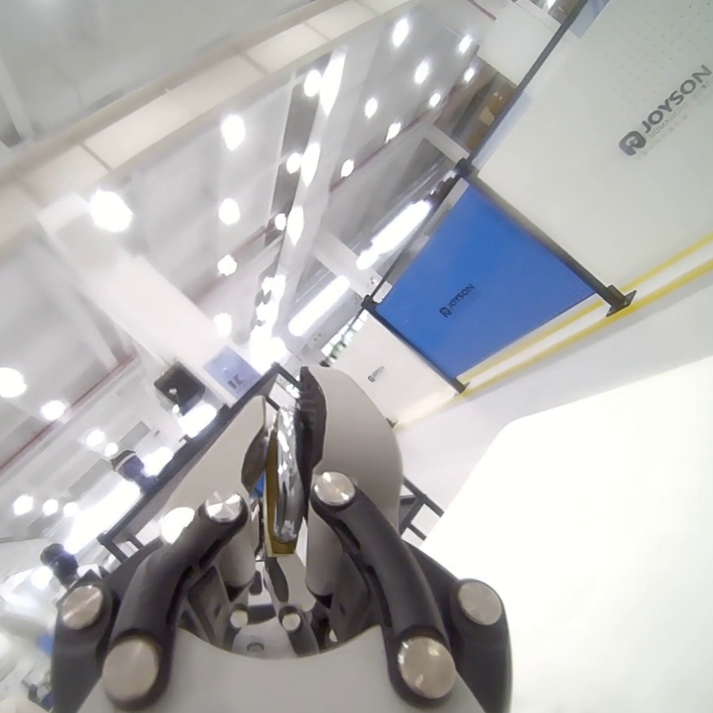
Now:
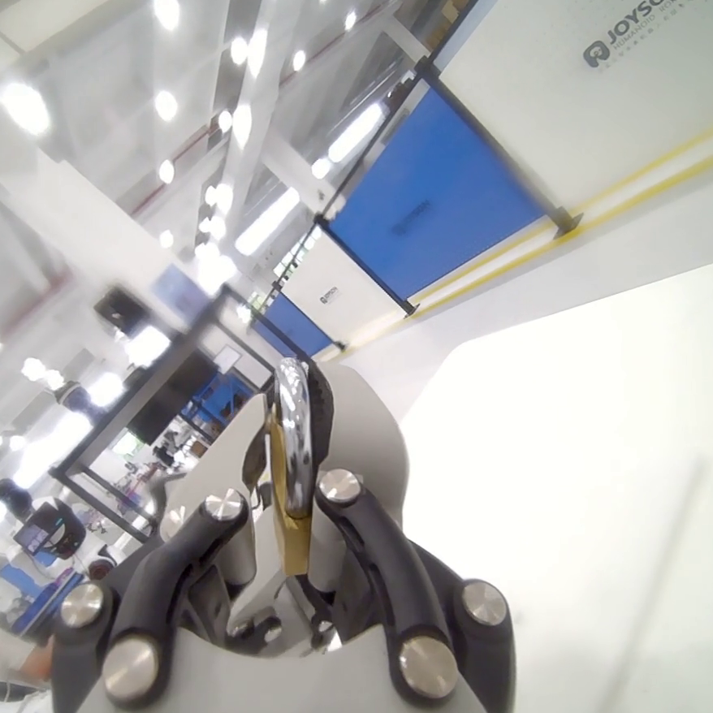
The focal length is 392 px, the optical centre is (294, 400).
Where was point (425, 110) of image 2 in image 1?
[465, 204]
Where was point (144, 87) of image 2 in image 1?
[211, 195]
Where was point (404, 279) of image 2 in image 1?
[453, 358]
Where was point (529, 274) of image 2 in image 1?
[583, 352]
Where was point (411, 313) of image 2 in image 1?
[461, 392]
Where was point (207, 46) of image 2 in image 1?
[266, 160]
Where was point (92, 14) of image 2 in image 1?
[171, 137]
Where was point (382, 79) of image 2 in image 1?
[424, 180]
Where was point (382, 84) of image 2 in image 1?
[425, 183]
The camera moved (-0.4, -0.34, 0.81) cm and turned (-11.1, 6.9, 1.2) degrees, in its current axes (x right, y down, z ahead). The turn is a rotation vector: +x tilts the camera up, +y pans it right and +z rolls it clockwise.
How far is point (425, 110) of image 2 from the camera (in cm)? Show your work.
In image 1: (465, 204)
Lens distortion: too large to triangulate
Depth by eye: about 204.8 cm
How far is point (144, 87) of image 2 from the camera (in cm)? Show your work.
In image 1: (211, 195)
Lens distortion: too large to triangulate
Depth by eye: about 380.3 cm
